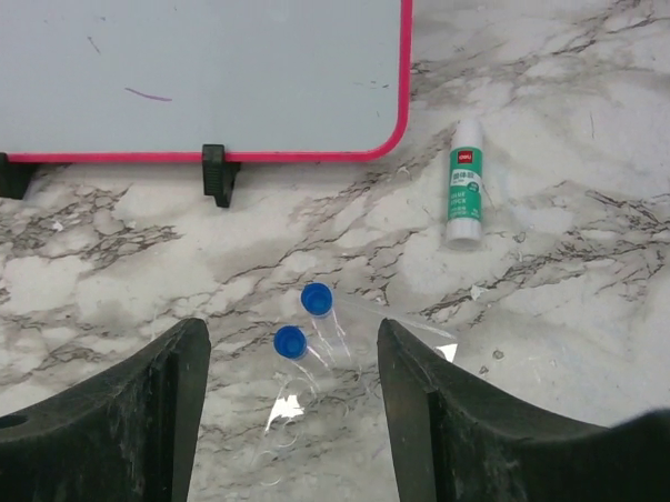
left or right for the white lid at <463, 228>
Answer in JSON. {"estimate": "right"}
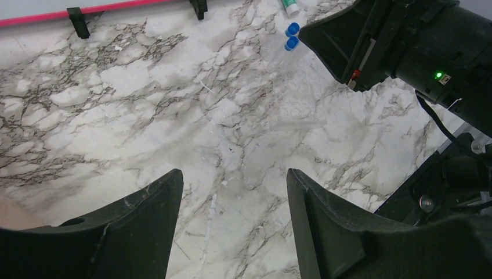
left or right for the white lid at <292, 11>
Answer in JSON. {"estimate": "right"}
